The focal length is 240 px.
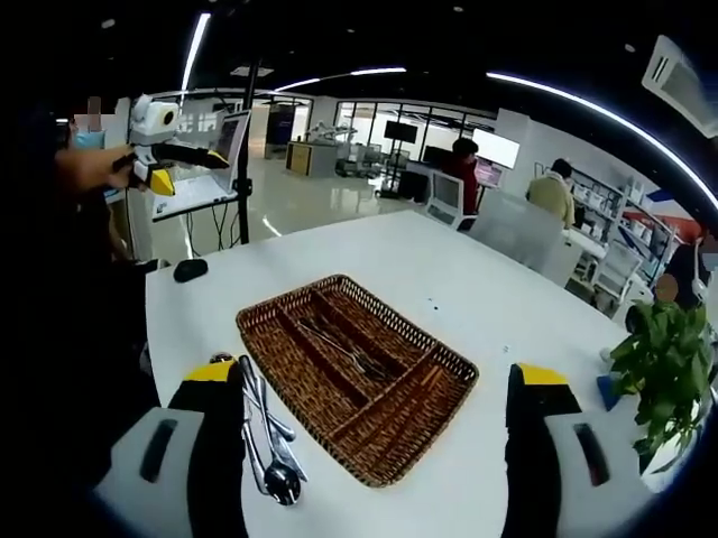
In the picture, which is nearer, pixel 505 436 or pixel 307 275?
pixel 505 436

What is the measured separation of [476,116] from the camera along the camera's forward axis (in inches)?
172.17

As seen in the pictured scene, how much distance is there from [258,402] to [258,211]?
10.468ft

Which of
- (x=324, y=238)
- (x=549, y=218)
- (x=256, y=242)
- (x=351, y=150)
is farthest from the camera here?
(x=351, y=150)

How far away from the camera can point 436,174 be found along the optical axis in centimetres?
216.5

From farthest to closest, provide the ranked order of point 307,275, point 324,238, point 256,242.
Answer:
point 324,238
point 256,242
point 307,275

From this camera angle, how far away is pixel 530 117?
11.016ft

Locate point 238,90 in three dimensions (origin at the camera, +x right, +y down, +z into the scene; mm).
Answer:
(-3480, -4520, 4211)

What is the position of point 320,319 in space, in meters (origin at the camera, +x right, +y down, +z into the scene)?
(-0.099, 0.112, 0.444)

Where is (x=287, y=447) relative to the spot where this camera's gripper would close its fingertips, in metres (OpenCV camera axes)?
(-0.121, 0.188, 0.097)

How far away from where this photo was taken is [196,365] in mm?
289

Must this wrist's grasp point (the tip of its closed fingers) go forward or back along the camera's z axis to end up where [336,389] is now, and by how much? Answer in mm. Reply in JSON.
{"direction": "forward", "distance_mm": 196}

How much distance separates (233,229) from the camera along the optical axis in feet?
8.00

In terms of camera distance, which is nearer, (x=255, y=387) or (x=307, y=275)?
(x=255, y=387)

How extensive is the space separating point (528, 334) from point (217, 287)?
2.638 feet

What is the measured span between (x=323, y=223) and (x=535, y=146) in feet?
14.08

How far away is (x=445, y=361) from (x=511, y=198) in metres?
1.05

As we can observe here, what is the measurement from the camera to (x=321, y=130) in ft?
16.41

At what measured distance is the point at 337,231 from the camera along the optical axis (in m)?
0.83

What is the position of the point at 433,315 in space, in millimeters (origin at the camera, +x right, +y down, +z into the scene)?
(147, 125, 537)

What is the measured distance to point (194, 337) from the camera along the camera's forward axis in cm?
33.3

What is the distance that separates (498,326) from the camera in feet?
1.75

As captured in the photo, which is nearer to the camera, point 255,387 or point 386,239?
point 255,387

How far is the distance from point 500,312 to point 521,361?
17.8 cm

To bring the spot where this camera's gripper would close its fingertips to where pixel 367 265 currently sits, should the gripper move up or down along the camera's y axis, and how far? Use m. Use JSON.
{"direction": "up", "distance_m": 0.048}

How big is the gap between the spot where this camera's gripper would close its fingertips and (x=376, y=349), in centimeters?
26.6

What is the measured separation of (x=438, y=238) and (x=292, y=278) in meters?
0.64
